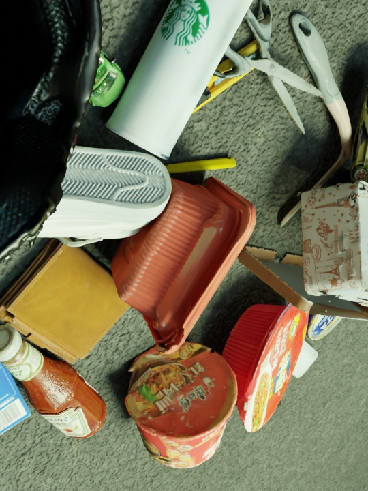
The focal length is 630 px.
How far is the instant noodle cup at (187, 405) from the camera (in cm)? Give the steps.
Opposite edges: (187, 341), (186, 468)
Physical size ≈ 16.0 cm
Size in the image = √((187 − 186)² + (468 − 341)²) = 127 px
Depth = focal length × physical size / size in the image = 630 × 16.0 / 127 = 79.4 cm
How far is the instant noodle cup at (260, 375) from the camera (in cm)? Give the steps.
Opposite edges: (292, 305), (245, 429)
Physical size ≈ 18.2 cm
Size in the image = √((292 − 245)² + (429 − 305)²) = 133 px
Depth = focal length × physical size / size in the image = 630 × 18.2 / 133 = 86.2 cm
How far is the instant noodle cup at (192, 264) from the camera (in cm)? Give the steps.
Opposite edges: (251, 203), (158, 350)
Physical size ≈ 17.5 cm
Size in the image = √((251 − 158)² + (350 − 203)²) = 174 px
Depth = focal length × physical size / size in the image = 630 × 17.5 / 174 = 63.4 cm
